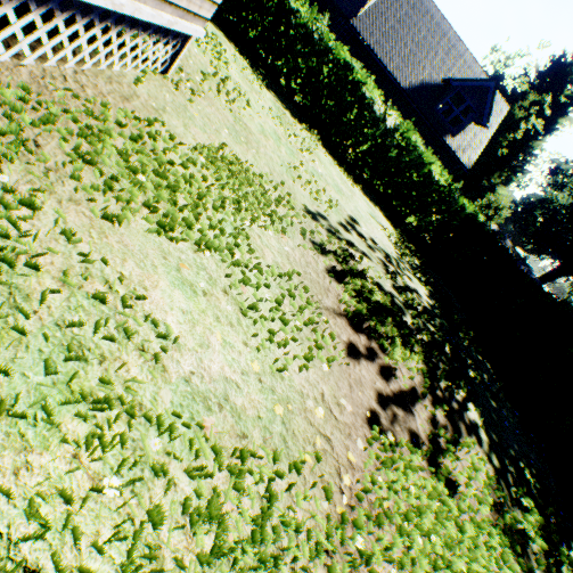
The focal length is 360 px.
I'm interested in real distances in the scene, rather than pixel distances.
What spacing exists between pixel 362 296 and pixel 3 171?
5.05 metres

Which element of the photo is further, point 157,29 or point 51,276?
point 157,29

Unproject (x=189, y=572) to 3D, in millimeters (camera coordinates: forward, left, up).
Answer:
(1826, 496, -1457)

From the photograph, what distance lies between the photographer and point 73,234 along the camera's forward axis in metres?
2.42

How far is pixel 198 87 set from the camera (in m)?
6.98

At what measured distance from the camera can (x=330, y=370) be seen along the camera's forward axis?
405 cm

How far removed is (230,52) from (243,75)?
0.88 m

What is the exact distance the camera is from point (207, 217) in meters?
4.11

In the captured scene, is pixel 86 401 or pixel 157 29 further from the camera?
pixel 157 29

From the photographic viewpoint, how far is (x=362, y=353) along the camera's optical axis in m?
5.10

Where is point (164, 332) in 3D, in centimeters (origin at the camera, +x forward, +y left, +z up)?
(264, 90, -34)

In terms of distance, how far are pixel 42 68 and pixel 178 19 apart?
2124 mm

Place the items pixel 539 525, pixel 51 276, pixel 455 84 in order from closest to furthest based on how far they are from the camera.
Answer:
1. pixel 51 276
2. pixel 539 525
3. pixel 455 84

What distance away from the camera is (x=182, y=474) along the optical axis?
6.99 ft

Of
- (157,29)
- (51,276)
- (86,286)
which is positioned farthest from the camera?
(157,29)

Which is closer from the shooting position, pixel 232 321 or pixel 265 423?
pixel 265 423

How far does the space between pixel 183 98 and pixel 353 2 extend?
1851 centimetres

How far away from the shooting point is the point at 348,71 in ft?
40.3

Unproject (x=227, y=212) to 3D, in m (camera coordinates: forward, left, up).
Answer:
(4.50, 0.74, 0.92)

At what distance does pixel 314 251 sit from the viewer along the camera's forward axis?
6.14 meters

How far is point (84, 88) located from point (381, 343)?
16.8 feet

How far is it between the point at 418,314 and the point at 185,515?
686 centimetres

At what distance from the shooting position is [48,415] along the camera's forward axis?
1778 mm
